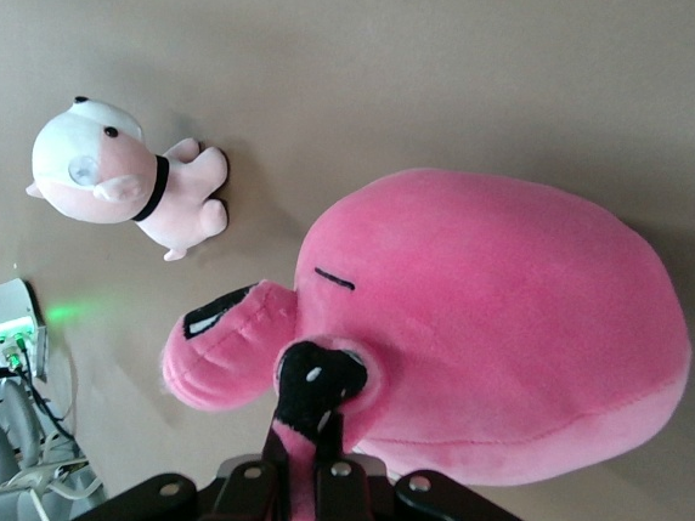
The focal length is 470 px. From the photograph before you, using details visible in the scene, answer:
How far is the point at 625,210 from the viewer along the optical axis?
0.897 ft

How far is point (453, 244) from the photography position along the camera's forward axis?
0.18m

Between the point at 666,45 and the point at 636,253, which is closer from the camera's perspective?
the point at 636,253

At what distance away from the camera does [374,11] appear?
36.0 centimetres

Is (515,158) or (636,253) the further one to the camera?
(515,158)

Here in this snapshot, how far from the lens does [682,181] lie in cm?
25.4

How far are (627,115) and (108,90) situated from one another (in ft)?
2.15

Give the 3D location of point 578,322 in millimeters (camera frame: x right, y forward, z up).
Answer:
(84, 171, -22)

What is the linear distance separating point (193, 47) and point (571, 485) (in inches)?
21.31

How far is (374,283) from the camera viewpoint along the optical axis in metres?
0.18

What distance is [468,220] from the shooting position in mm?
182

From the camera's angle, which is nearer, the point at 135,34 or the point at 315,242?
the point at 315,242

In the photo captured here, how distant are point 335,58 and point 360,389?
1.058 feet

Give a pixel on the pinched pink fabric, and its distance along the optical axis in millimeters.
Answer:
(306,465), 129 millimeters

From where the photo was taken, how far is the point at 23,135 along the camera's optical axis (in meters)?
0.93

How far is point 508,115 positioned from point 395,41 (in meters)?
0.11

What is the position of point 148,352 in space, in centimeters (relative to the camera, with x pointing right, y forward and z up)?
(-30.2, 70.7, -14.0)

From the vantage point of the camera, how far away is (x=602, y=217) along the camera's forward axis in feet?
0.68
